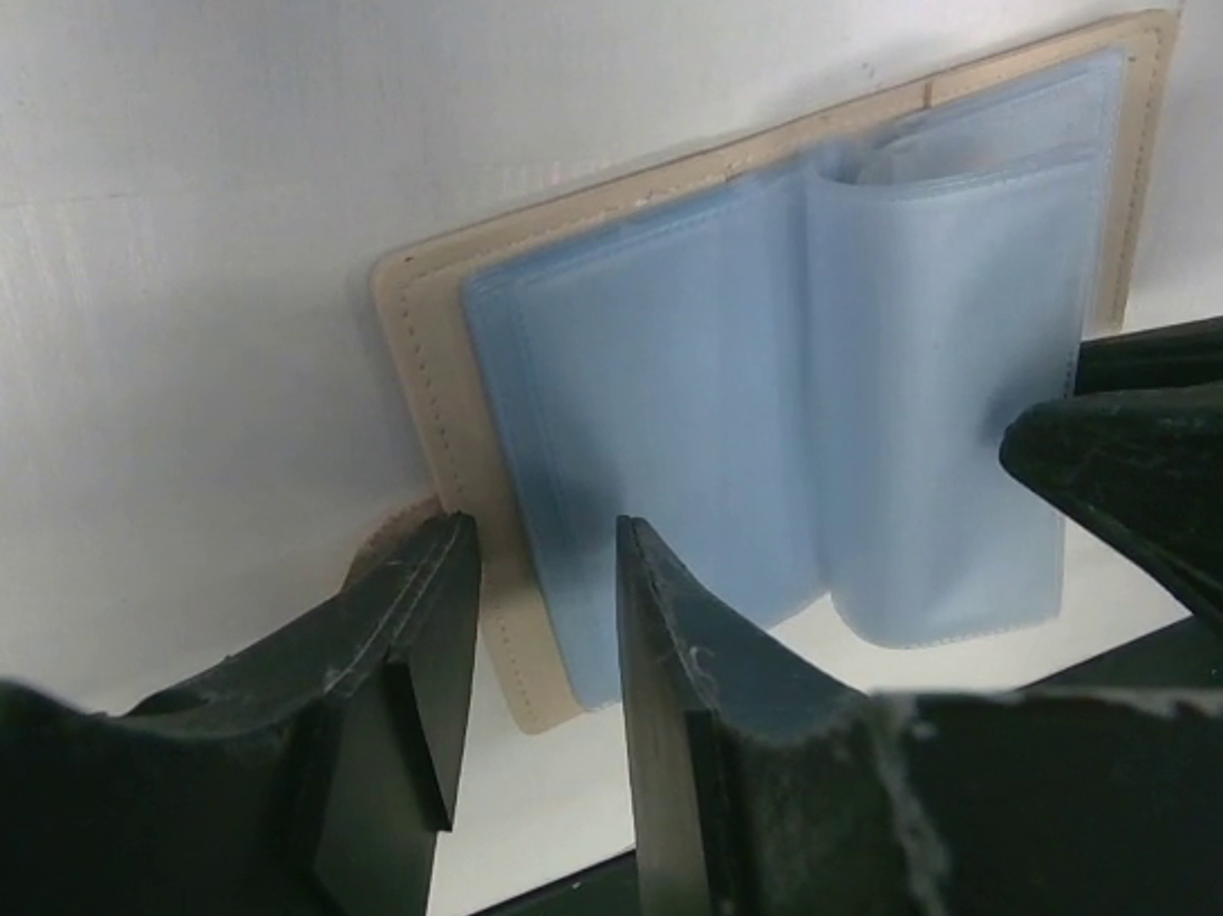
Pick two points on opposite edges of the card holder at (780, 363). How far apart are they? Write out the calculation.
Physical size ≈ 9.8 cm
Edge pixels: (515, 491), (1081, 333)
Size in pixels = √((1081 − 515)² + (491 − 333)²) = 588 px
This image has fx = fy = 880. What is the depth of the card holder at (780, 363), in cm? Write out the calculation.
Depth = focal length × physical size / size in pixels = 880 × 9.8 / 588 = 14.7 cm
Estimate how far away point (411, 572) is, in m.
0.109
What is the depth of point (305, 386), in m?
0.129
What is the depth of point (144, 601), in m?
0.133
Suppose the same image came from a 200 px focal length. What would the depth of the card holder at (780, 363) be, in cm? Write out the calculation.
Depth = focal length × physical size / size in pixels = 200 × 9.8 / 588 = 3.3 cm
